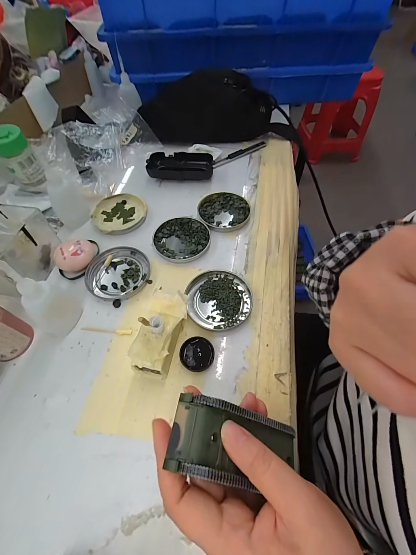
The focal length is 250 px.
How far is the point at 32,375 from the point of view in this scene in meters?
0.26

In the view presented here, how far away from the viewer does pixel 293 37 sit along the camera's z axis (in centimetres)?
48.7

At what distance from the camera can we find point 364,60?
521mm

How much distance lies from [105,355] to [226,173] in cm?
37.1

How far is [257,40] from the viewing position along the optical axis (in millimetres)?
482

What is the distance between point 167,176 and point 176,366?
0.999 ft

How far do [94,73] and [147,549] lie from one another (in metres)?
0.84

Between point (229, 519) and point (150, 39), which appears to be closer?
point (229, 519)

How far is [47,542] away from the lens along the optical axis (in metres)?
0.19

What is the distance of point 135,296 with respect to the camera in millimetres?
309

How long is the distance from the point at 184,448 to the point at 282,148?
1.693ft

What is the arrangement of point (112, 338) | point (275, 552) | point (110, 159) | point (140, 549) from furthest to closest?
point (110, 159) → point (112, 338) → point (140, 549) → point (275, 552)

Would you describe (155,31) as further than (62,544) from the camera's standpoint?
Yes

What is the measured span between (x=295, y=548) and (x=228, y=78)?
0.56 meters

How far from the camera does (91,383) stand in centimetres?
25.5

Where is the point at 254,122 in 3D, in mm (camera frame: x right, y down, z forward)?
(93, -310, 503)

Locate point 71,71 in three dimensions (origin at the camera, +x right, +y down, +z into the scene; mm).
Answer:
(-298, -451, 550)

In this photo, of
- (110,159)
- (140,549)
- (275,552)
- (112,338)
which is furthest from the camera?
(110,159)

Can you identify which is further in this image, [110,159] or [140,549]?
[110,159]

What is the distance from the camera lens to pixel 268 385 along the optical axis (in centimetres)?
25.2

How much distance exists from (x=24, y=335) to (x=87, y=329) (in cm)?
6.1

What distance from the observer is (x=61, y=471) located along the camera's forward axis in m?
0.22

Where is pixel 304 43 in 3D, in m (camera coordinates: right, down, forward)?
(0.190, -0.459, 0.492)
